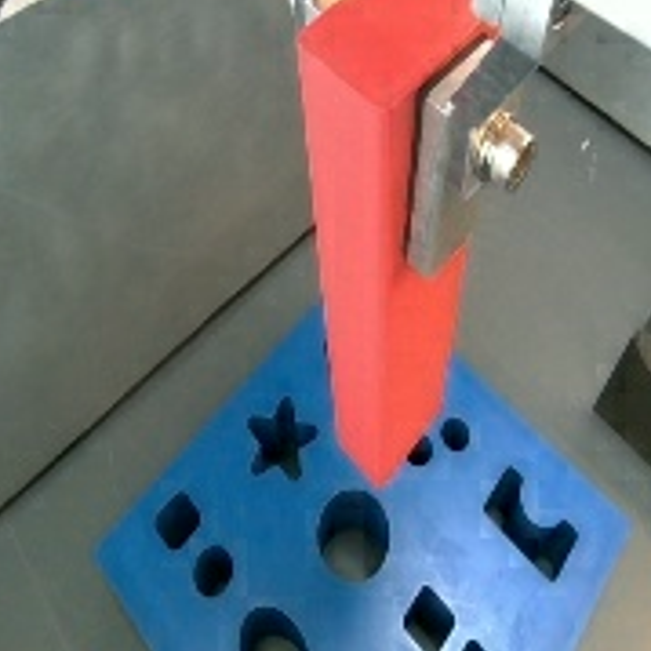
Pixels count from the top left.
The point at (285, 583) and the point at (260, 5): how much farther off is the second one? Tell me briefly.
Something like 0.143m.
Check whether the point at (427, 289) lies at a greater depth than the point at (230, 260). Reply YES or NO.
NO
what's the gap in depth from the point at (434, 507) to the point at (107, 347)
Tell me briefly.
0.082m behind.
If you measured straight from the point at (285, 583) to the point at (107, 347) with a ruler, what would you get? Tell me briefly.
Roughly 0.197m in a straight line.
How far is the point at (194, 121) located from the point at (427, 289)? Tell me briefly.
0.332m or so.
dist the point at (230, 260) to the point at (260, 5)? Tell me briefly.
Estimated: 0.161m.
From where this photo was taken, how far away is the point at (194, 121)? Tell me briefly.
I'd estimate 0.451m.
